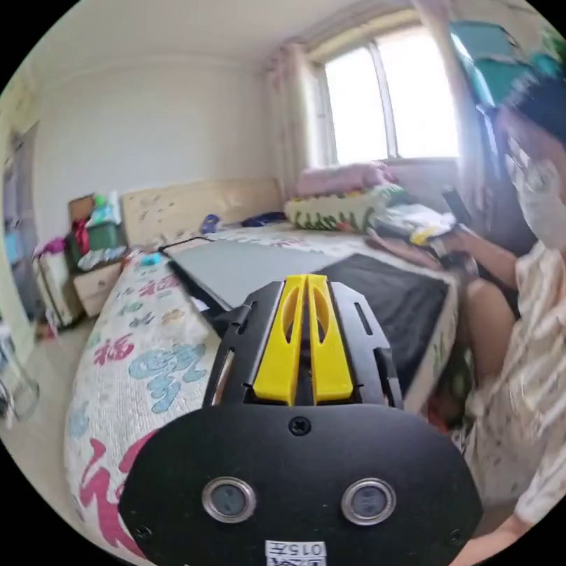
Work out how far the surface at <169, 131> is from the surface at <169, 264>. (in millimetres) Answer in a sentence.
The distance from the surface at <169, 131> to the surface at <169, 264> is 2335 millimetres.
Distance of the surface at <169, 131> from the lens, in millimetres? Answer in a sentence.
In this image, the depth of the surface at <169, 131> is roughly 2090 millimetres.
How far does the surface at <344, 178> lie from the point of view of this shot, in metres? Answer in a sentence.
The surface at <344, 178> appears at a camera distance of 1.66 metres.
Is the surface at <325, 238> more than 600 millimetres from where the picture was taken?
Yes
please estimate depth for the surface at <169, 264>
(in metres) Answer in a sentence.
Relative to the camera, the surface at <169, 264> sits at a depth of 1.33 metres.
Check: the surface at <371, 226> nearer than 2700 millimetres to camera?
Yes
